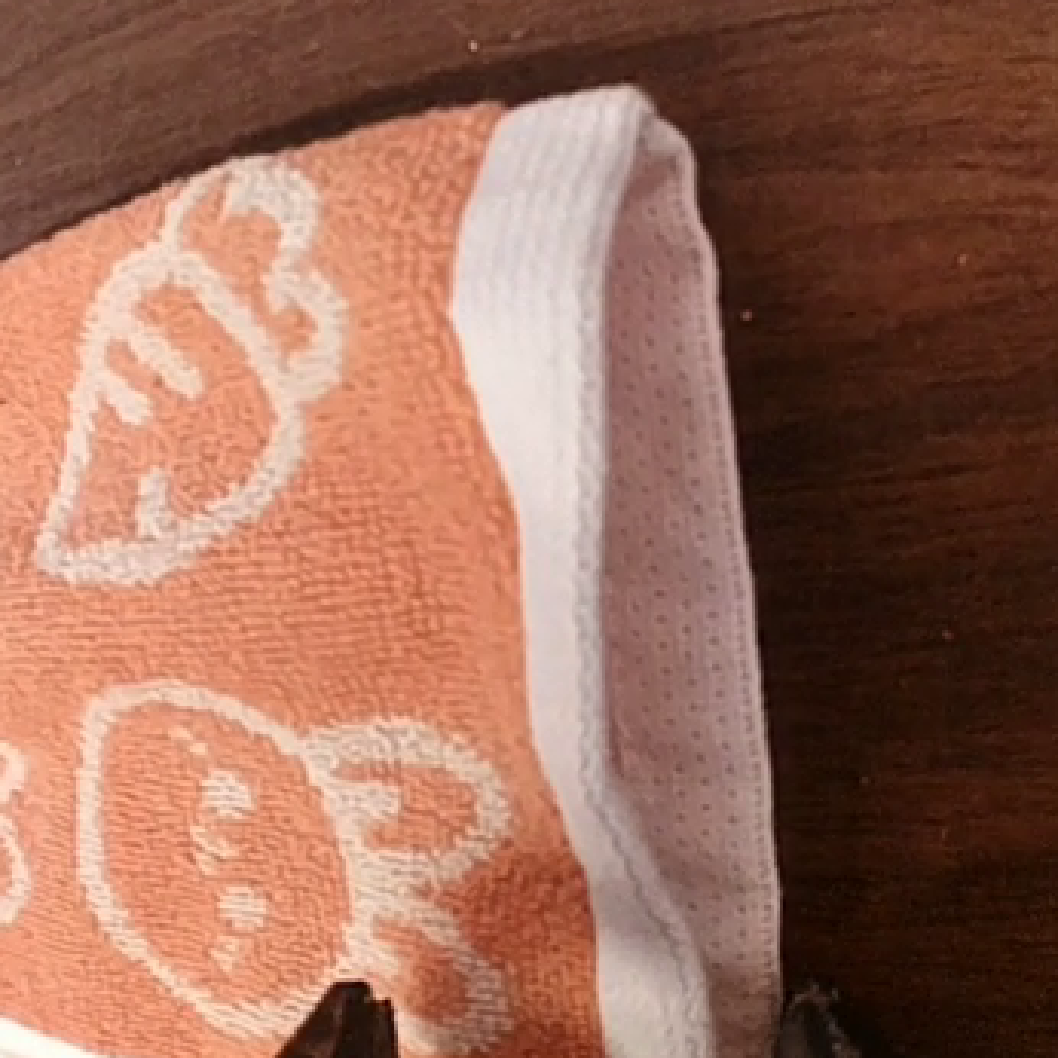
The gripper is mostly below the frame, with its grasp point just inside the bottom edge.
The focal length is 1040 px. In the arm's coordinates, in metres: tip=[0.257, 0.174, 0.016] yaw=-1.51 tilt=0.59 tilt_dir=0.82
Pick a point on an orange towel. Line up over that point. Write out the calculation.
Orange towel: at (221, 619)
Where the gripper would land: (582, 1029)
Error right in the image ≈ -0.040 m
Error up in the image ≈ 0.040 m
Image right, in the arm's axes = (cos(yaw), sin(yaw)) = (cos(-1.51), sin(-1.51)) = (0.061, -0.998)
Image up, in the arm's axes = (-sin(yaw), cos(yaw)) = (0.998, 0.061)
Move = error right * image right + error up * image up = -0.040 * (0.061, -0.998) + 0.040 * (0.998, 0.061) = (0.037, 0.042) m
Goal = tip + move = (0.257, 0.174) + (0.037, 0.042) = (0.294, 0.216) m
Length of the move = sqrt(0.037^2 + 0.042^2) = 0.056 m
Lined up already (within 0.02 m)? 0.056 >= 0.02, so no
